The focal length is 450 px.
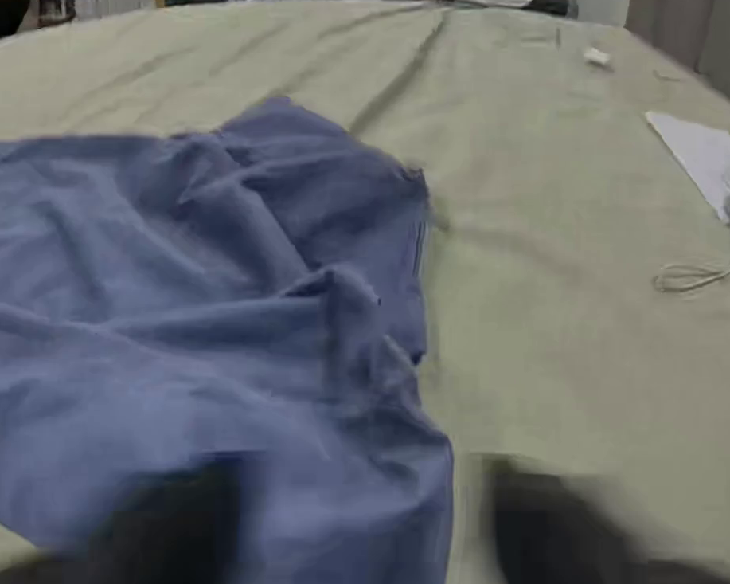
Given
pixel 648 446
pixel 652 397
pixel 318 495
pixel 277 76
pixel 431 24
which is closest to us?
pixel 318 495

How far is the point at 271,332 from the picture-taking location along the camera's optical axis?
8.61 inches

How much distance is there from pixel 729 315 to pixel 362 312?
26.7 centimetres

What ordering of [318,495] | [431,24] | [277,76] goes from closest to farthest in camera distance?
[318,495] < [277,76] < [431,24]

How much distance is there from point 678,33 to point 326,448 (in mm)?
1030

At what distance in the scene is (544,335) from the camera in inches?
9.78

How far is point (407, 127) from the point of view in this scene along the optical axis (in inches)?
16.22

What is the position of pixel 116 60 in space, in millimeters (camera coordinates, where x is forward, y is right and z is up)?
(575, -390, 352)

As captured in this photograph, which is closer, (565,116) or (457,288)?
(457,288)

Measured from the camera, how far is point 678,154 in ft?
1.35

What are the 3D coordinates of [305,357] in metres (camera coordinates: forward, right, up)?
(0.216, -0.029, -0.032)

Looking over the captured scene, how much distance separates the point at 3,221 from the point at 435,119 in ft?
1.34

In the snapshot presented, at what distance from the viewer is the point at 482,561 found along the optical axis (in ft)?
0.49

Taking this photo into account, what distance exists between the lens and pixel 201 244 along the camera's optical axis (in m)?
0.26

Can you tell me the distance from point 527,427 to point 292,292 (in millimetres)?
135

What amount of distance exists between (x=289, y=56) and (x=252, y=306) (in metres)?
0.47

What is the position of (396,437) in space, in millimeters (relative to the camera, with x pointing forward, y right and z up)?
(173, 12, -57)

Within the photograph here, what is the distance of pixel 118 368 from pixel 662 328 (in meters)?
0.32

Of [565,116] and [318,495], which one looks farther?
[565,116]

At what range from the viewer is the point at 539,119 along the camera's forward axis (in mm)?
444

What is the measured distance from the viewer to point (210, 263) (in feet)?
0.82

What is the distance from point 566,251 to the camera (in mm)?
299

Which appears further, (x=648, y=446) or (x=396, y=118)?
(x=396, y=118)
